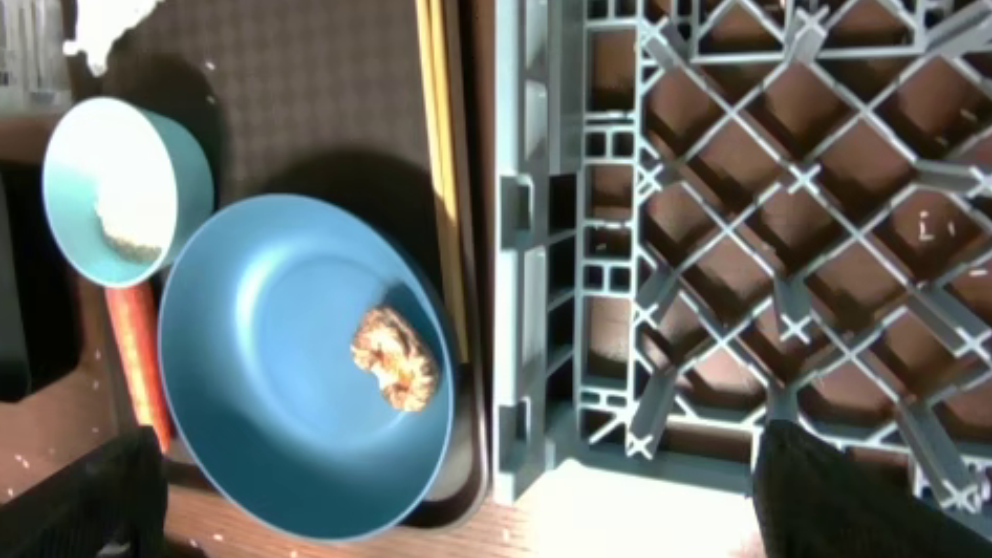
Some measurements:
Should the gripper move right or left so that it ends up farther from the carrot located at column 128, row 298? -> Right
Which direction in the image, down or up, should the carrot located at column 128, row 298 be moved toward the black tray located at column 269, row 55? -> Up
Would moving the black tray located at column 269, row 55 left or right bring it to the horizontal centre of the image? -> Right
